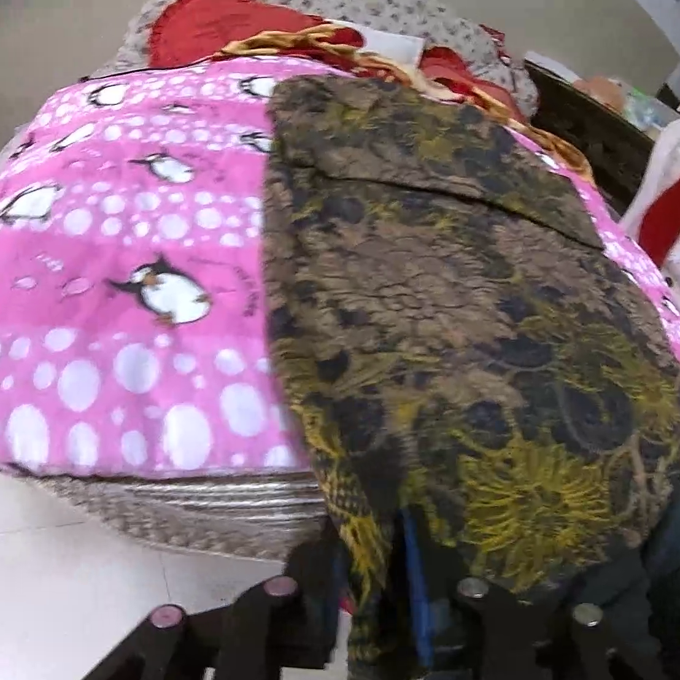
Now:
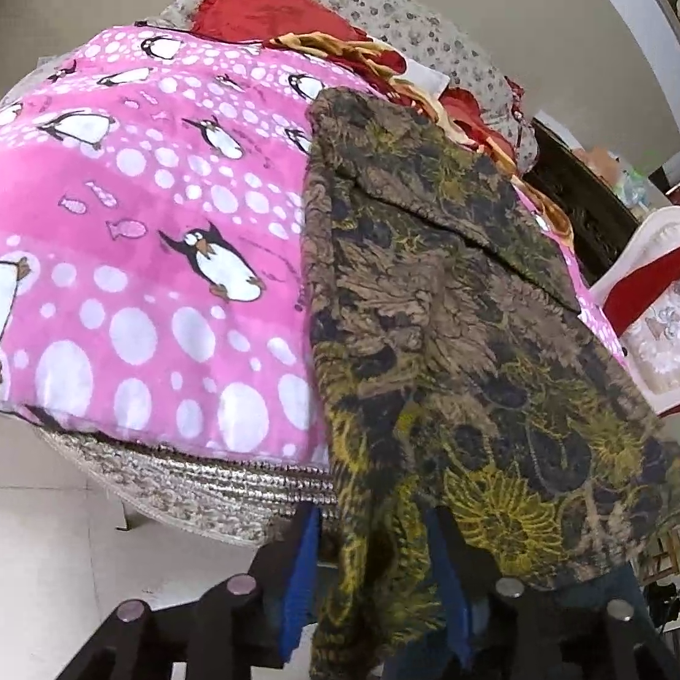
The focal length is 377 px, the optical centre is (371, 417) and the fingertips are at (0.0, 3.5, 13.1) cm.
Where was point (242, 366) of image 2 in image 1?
[185, 387]
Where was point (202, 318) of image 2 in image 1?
[145, 351]
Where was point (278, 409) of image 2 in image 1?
[223, 420]
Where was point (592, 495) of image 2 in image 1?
[638, 450]
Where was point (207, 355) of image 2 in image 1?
[149, 385]
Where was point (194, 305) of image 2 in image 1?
[138, 340]
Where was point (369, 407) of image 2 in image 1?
[346, 401]
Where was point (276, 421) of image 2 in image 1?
[221, 434]
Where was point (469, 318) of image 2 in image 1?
[473, 282]
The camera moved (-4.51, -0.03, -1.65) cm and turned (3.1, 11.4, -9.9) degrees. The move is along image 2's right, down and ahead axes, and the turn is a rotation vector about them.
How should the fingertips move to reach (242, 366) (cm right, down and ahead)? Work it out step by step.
Same point in image 1: (185, 387)
Lens distortion: too large to triangulate
Depth ~ 13.0 cm
Right of the camera ~ -4.7 cm
Down from the camera ~ -1.8 cm
Offset = (right, down, depth) - fingertips = (-4.7, -1.8, 13.0) - (0.0, 3.5, 13.1) = (-4.7, -5.3, -0.1) cm
Between the fingers? no
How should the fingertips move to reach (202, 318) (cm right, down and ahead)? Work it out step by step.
Same point in image 1: (145, 351)
Lens distortion: too large to triangulate
Depth ~ 12.7 cm
Right of the camera ~ -6.3 cm
Down from the camera ~ -3.7 cm
Offset = (right, down, depth) - fingertips = (-6.3, -3.7, 12.7) - (0.0, 3.5, 13.1) = (-6.3, -7.2, -0.4) cm
Between the fingers? no
